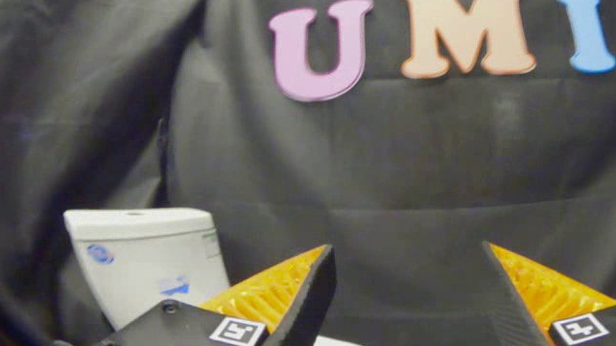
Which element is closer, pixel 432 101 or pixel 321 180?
pixel 432 101

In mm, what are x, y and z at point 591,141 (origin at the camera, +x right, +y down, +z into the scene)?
(712, -69, 560)

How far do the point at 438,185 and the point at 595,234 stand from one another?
0.494 meters

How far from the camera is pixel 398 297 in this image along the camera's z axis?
0.766 m

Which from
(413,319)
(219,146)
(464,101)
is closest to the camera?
(464,101)

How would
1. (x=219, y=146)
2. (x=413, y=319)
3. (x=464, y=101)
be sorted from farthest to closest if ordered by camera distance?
(x=219, y=146) > (x=413, y=319) > (x=464, y=101)

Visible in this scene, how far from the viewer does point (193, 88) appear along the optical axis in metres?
0.925

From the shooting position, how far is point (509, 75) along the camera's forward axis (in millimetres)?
618

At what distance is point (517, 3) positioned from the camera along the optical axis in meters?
0.574

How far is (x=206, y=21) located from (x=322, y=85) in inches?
20.74

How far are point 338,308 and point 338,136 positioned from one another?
0.548m

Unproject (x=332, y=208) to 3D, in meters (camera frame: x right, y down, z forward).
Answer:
(0.060, 0.105, 0.813)

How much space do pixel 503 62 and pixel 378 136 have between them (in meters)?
0.386

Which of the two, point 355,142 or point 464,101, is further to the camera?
point 355,142

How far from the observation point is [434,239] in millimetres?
730

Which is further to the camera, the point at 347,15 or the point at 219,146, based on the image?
the point at 219,146

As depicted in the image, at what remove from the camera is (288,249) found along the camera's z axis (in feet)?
2.807

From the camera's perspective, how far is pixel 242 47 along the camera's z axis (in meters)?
0.887

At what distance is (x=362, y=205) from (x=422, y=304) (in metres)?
0.355

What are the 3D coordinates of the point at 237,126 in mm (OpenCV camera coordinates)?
(-210, -143, 894)

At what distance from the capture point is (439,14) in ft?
2.133

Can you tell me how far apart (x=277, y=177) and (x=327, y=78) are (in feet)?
1.085

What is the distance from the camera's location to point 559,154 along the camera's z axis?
600mm
